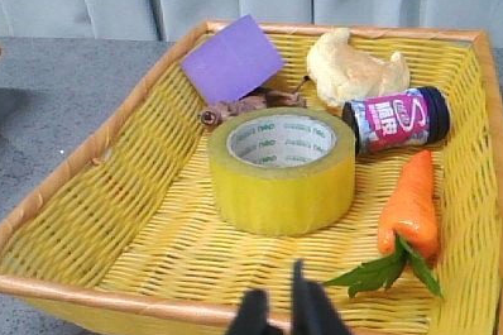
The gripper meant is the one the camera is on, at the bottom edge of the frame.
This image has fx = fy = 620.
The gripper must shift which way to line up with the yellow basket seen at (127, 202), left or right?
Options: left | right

left

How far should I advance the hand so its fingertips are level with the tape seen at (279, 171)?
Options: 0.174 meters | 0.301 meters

0.301 meters

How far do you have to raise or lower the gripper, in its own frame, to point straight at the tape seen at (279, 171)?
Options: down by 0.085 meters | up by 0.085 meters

down by 0.085 meters

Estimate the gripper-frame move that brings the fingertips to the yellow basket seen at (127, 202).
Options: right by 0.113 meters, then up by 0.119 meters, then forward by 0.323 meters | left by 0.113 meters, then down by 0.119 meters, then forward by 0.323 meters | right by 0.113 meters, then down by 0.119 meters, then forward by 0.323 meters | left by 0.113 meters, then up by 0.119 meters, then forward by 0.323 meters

left by 0.113 meters, then down by 0.119 meters, then forward by 0.323 meters

